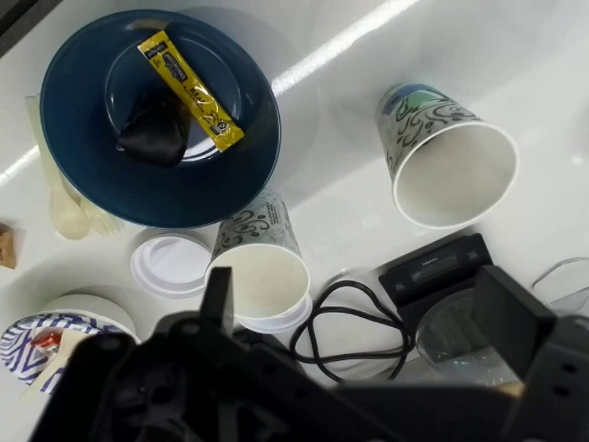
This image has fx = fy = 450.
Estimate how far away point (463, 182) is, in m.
0.351
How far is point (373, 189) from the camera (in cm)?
45.5
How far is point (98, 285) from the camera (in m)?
0.507
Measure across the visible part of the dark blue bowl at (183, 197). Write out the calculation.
Actual size ≈ 17.3 cm
Edges: (42, 119), (279, 119)
Size in the image = 279 − 42 = 237 px
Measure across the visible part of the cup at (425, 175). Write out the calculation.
Actual size ≈ 8.3 cm
Edges: (403, 213), (466, 109)
Size in the image = √((466 − 403)² + (213 − 109)²) = 122 px
